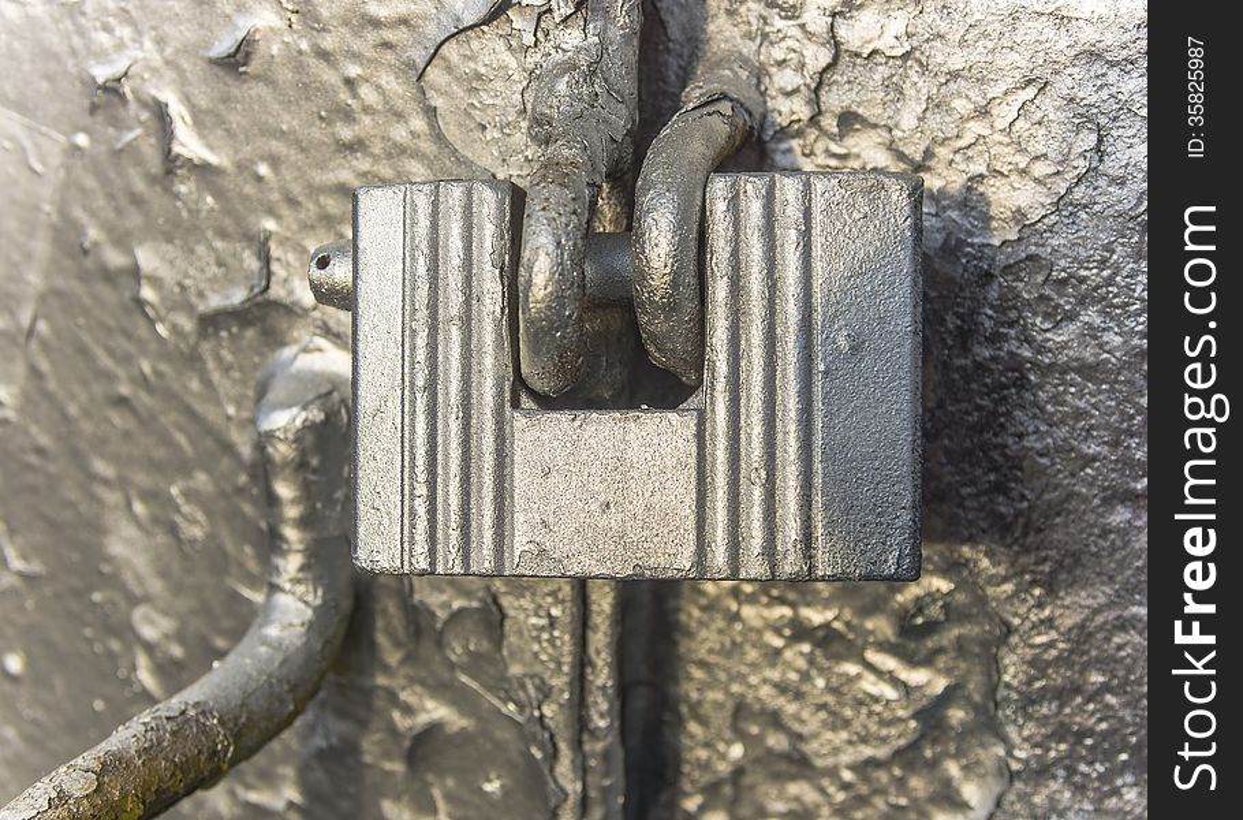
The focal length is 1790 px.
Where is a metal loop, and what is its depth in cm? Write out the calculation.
Location: (680, 228)
Edges: (659, 362), (702, 100)
Size in pixels = √((702 − 659)² + (362 − 100)²) = 266 px
Actual size ≈ 4.0 cm
Depth = focal length × actual size / size in pixels = 1790 × 4.0 / 266 = 26.9 cm
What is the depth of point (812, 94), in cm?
30.4
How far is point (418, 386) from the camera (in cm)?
27.5
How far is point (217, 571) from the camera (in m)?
0.34
